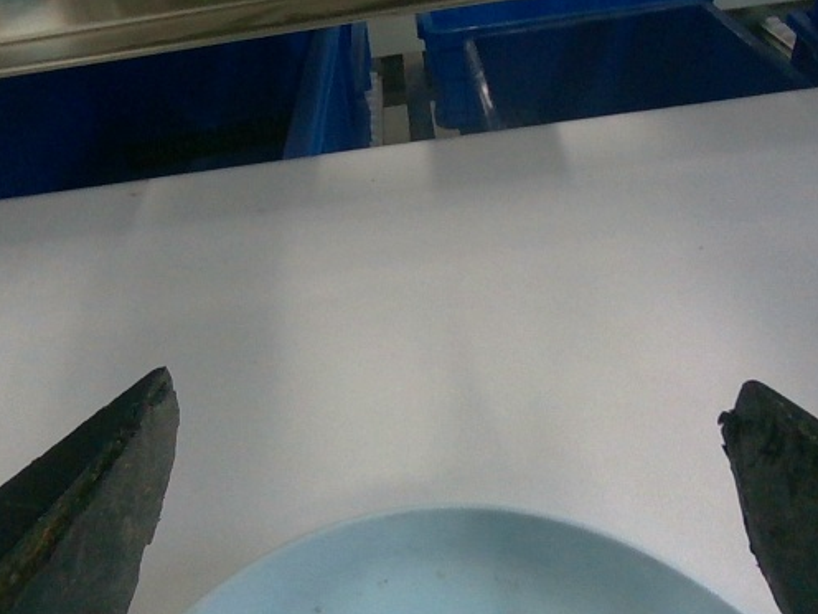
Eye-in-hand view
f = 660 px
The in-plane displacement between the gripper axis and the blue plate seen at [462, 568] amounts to 1cm right and 8cm down.
